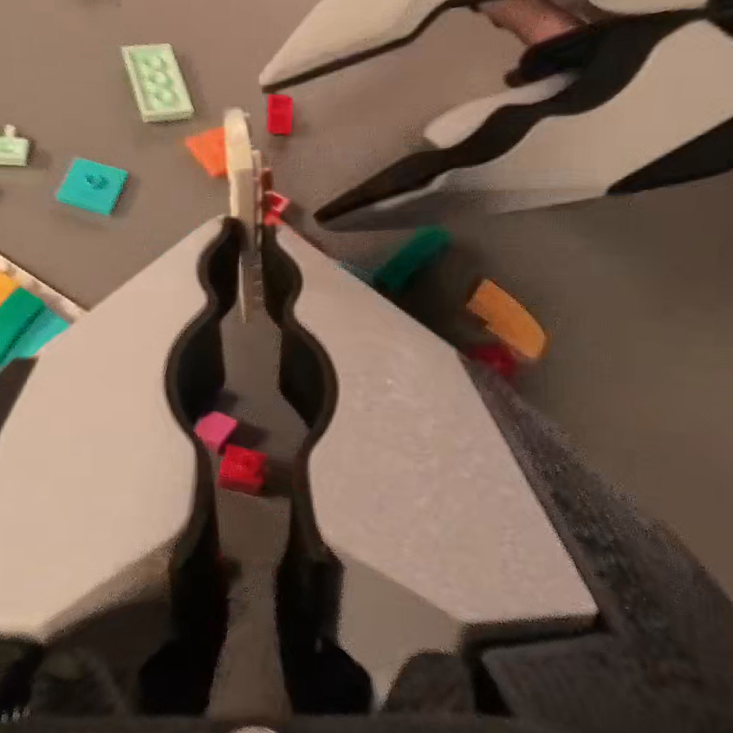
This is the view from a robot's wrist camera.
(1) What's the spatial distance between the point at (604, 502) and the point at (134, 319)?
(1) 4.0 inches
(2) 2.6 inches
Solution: (2)
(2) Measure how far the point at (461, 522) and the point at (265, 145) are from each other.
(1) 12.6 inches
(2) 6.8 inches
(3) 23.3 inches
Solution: (2)
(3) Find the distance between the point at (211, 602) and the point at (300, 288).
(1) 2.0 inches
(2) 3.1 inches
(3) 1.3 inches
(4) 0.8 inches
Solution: (2)
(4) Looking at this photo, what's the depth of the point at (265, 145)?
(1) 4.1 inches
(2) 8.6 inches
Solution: (2)
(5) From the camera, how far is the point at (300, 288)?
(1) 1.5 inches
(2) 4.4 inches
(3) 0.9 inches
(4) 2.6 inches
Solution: (2)
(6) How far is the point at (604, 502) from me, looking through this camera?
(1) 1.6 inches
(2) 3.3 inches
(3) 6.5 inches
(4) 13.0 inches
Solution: (2)
